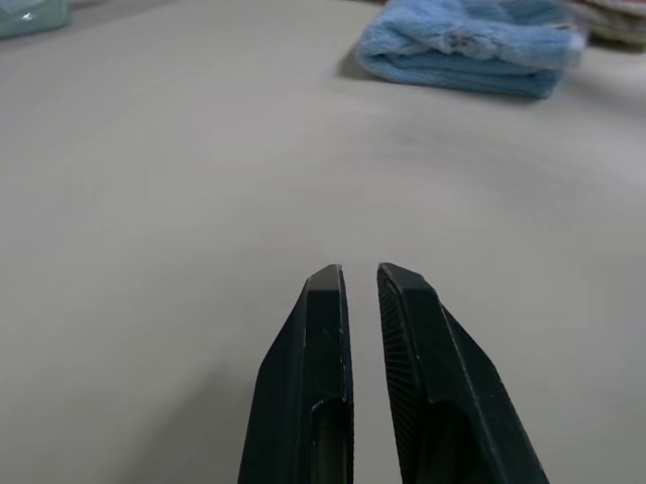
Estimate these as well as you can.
Say which is nearer to the lens: the surface at <338, 273> or the surface at <508, 101>. Tell me briefly.
=> That would be the surface at <338, 273>.
Give me the range from the camera to the surface at <305, 314>. (Unit: cm) Tell me briefly.
=> About 7.4 centimeters from the camera.
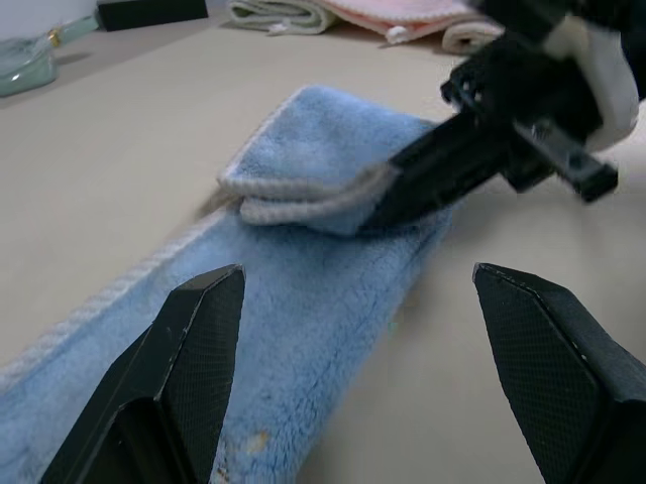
Say which is nearer to the lens: the surface at <598, 110> or the surface at <43, 295>. Tell me briefly.
=> That would be the surface at <598, 110>.
Give me the range from the camera to the surface at <576, 99>. (Unit: cm) Tell me briefly.
=> About 14.7 centimeters from the camera.
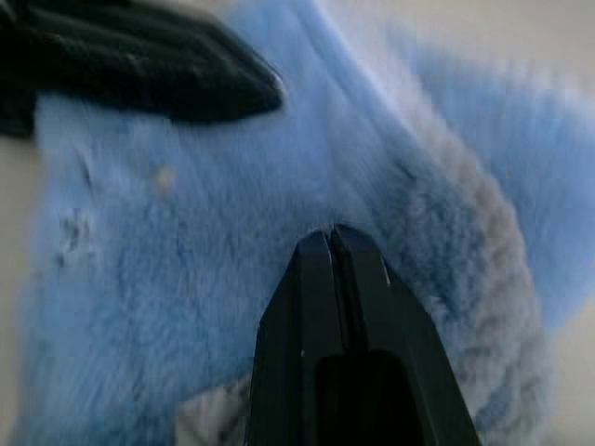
Say which is nearer to the lens: the surface at <194, 374> or the surface at <91, 163>. Tell me briefly.
=> That would be the surface at <194, 374>.
Give me the range from the camera to the surface at <477, 111>. (Unit: cm) Tell me briefly.
=> About 10.1 centimeters from the camera.
